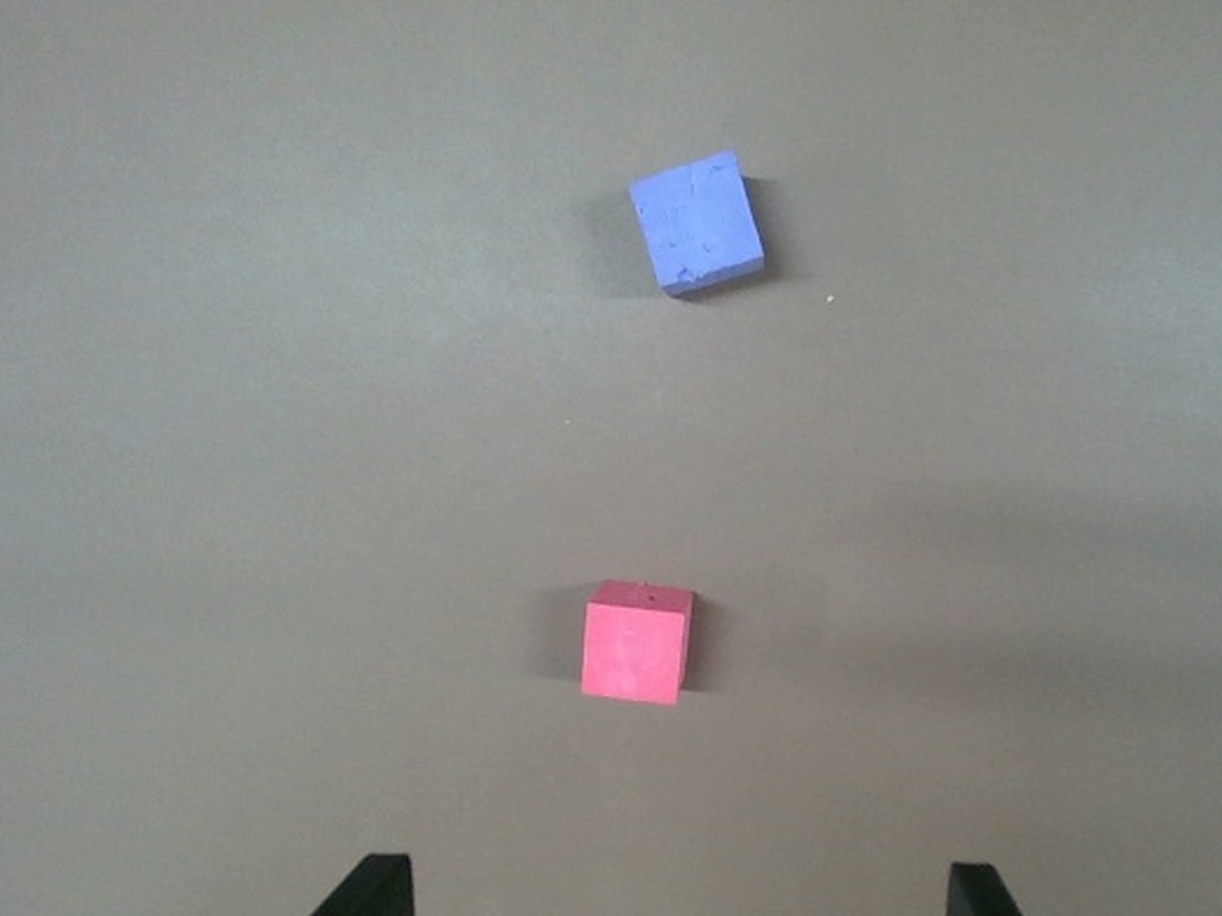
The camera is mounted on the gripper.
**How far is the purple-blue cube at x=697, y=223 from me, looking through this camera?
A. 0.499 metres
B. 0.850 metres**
A.

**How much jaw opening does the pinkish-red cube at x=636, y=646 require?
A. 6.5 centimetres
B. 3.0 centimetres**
A.

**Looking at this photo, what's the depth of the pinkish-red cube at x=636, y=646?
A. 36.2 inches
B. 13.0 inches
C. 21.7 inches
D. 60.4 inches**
C.

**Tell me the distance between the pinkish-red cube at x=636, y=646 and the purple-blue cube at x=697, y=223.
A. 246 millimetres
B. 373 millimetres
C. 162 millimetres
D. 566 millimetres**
A.

